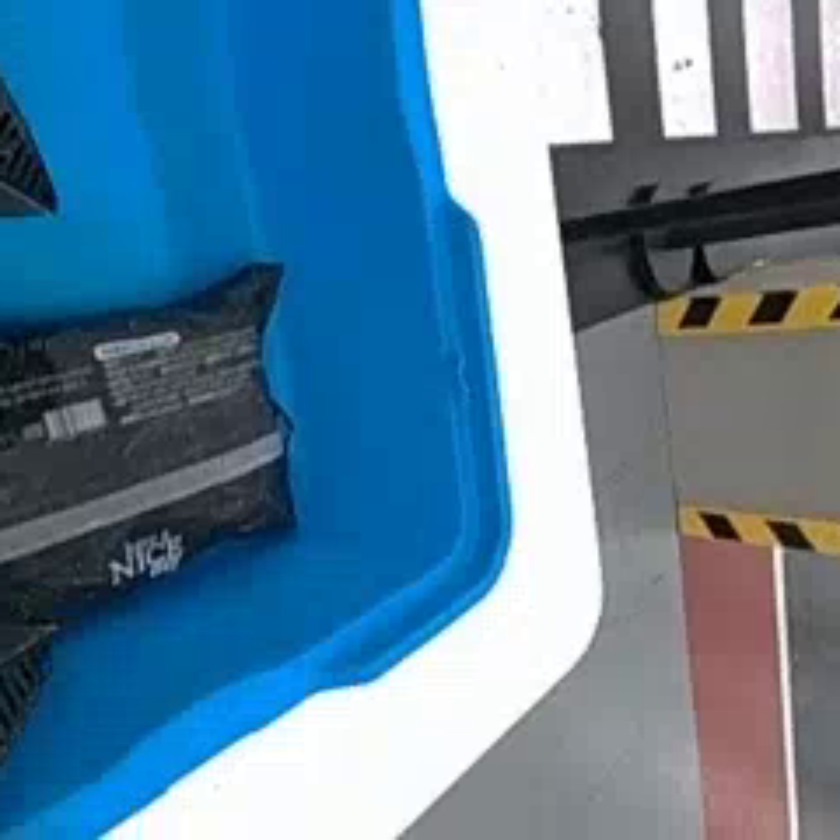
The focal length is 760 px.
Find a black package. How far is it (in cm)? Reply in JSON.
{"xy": [36, 463], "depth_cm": 18.5}
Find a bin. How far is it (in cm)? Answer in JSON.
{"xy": [229, 113], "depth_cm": 25.1}
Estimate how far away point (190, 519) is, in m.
0.212
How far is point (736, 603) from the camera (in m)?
2.362
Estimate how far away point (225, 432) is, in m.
0.220
